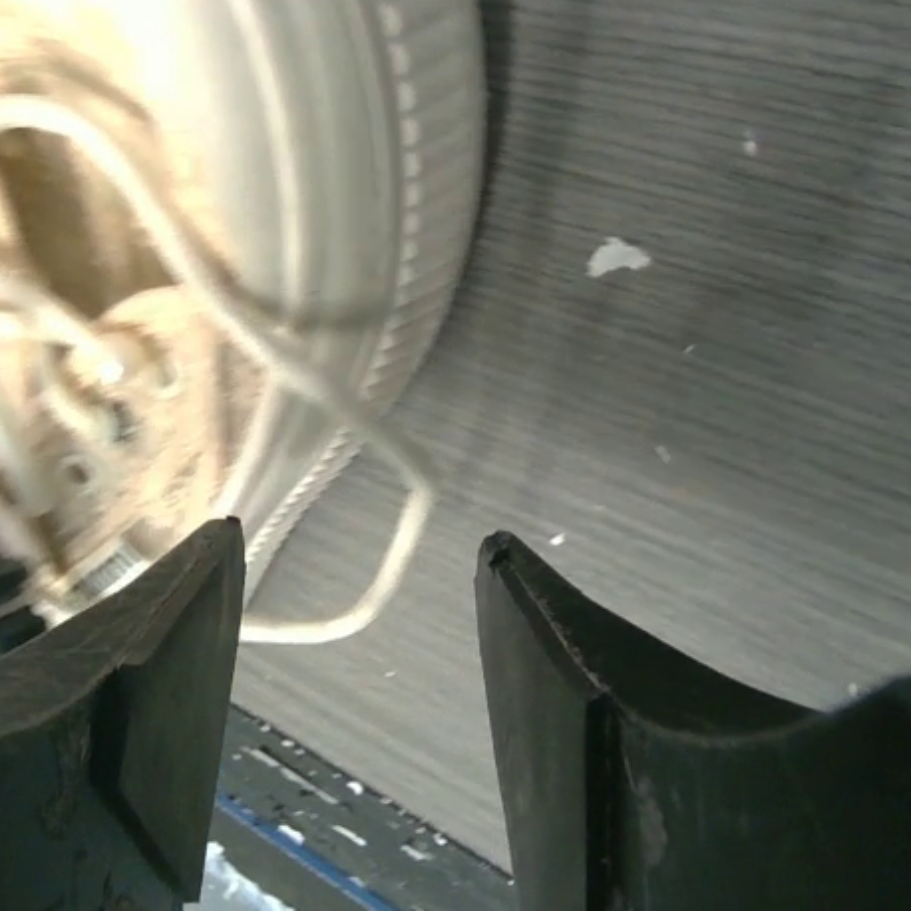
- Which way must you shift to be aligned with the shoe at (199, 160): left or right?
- Left
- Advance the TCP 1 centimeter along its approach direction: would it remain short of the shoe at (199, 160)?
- Yes
